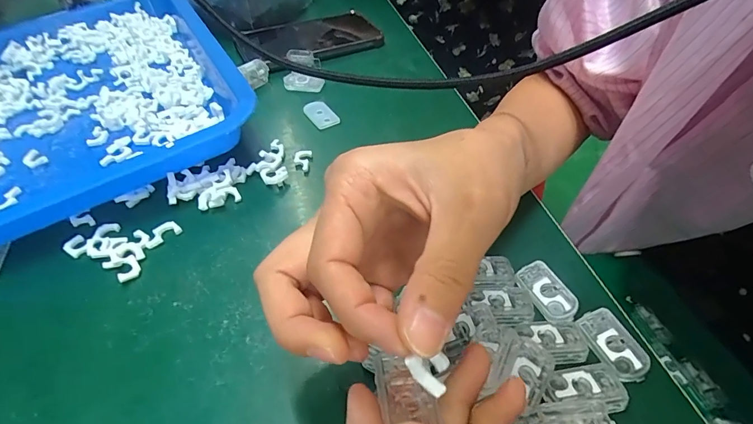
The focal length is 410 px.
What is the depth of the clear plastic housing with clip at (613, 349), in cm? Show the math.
Edges: (585, 313), (643, 380)
True span ≈ 4.5 cm
Span in the image = sqrt((643 - 585)^2 + (380 - 313)^2) = 89 px
Depth = focal length * true span / span in the image = 410 * 4.5 / 89 = 20.7 cm
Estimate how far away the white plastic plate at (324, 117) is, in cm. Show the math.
Edges: (309, 102), (332, 126)
True span ≈ 2.9 cm
Span in the image = sqrt((332 - 309)^2 + (126 - 102)^2) = 33 px
Depth = focal length * true span / span in the image = 410 * 2.9 / 33 = 36.0 cm
